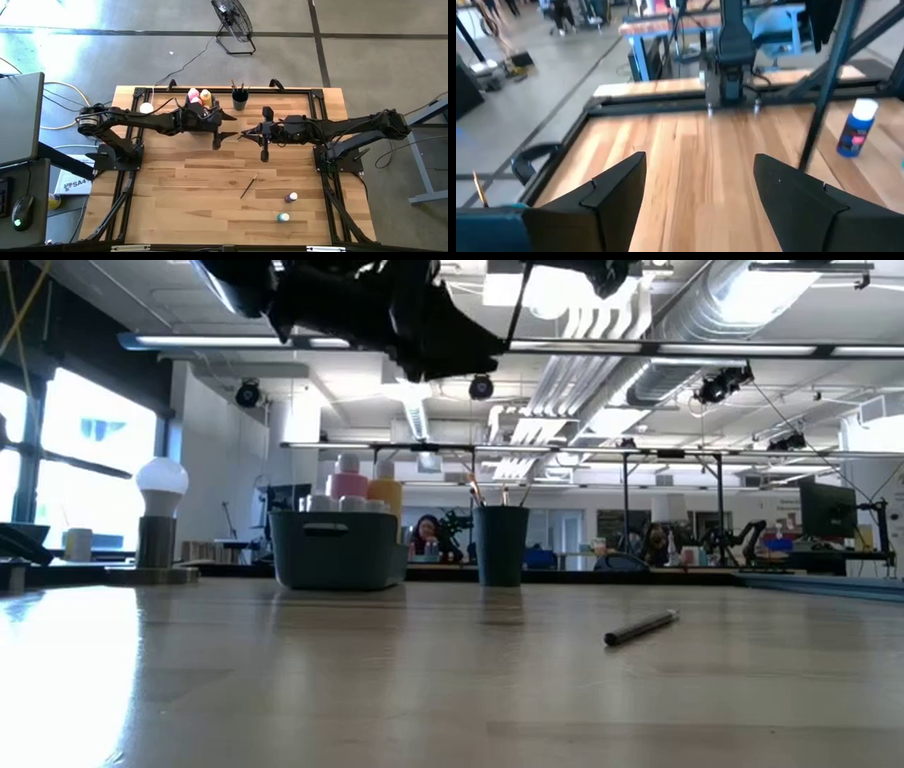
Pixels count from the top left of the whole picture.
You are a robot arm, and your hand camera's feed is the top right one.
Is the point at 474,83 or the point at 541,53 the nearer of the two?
the point at 474,83

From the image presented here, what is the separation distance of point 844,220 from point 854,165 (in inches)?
15.87

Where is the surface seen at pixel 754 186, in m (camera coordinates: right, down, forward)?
(0.117, 0.094, 0.363)

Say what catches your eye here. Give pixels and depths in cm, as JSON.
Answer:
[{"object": "blue small bottle", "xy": [857, 127], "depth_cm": 35.1}]

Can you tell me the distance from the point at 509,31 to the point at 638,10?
4.213m

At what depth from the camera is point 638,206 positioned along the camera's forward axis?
0.093 m

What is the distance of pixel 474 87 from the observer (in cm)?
268.2

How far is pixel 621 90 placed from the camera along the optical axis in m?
0.676

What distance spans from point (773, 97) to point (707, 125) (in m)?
0.170

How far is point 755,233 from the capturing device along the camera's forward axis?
0.997ft

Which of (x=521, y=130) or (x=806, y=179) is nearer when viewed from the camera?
(x=806, y=179)

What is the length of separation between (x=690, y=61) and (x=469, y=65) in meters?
3.248

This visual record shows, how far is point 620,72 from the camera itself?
10.007ft

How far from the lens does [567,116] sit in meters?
2.310

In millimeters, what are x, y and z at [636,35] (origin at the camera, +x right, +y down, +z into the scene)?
(-284, -592, 1450)

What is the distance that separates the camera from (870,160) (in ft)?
1.232

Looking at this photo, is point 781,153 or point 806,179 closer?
point 806,179

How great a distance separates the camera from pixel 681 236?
0.312 meters
